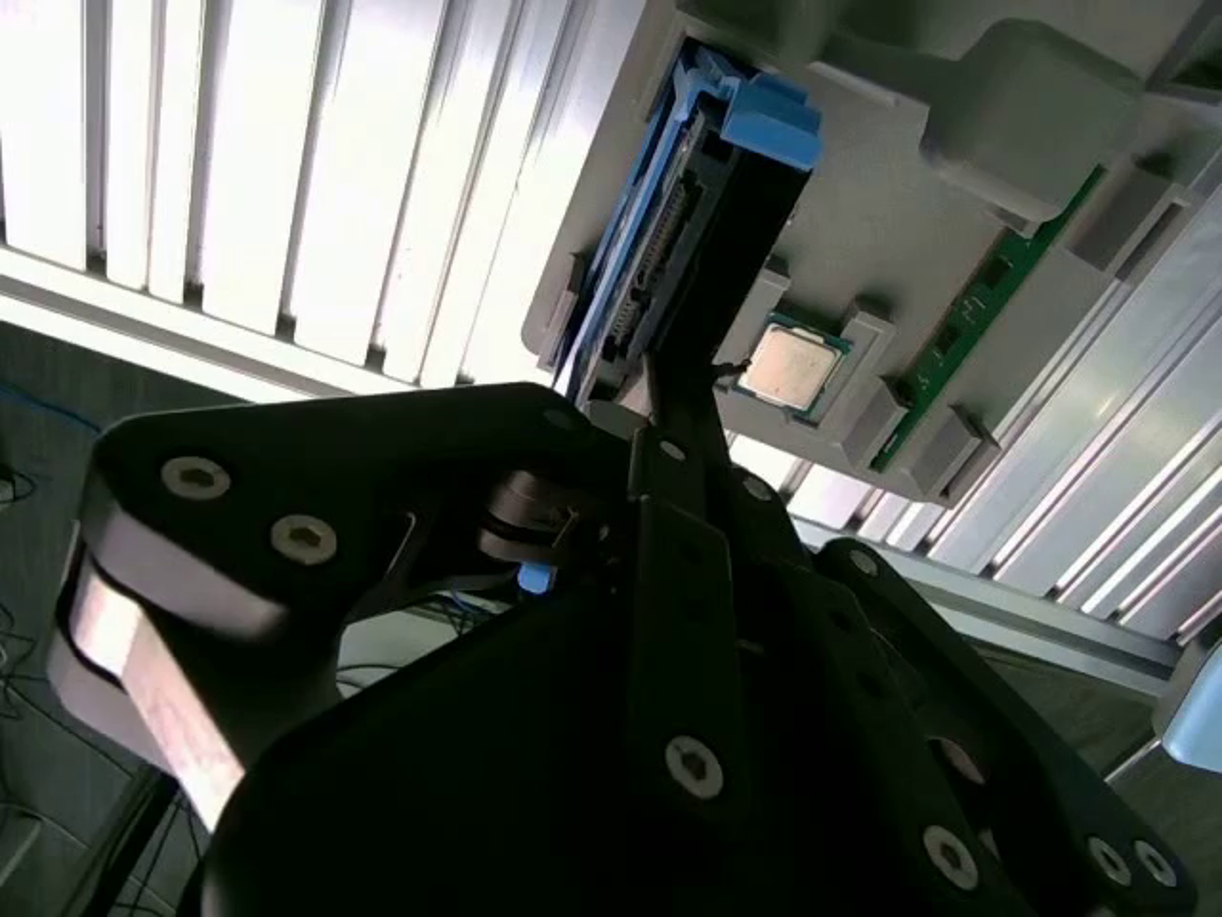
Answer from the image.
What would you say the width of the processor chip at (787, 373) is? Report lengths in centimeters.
3.1 centimeters
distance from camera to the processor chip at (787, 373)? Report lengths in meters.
0.304 meters
